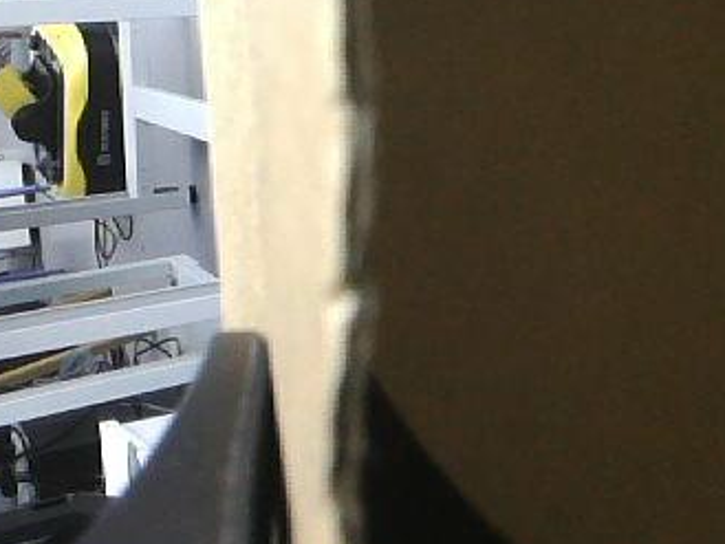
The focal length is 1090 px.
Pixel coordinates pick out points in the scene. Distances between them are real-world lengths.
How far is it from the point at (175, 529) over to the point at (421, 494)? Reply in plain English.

I get 2 centimetres.

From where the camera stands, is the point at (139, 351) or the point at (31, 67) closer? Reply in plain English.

That's the point at (139, 351).

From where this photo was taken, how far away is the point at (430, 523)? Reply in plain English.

Its depth is about 8 centimetres.

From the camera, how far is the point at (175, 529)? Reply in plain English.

Around 8 centimetres.

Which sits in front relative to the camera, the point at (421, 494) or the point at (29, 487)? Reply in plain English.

The point at (421, 494) is closest.

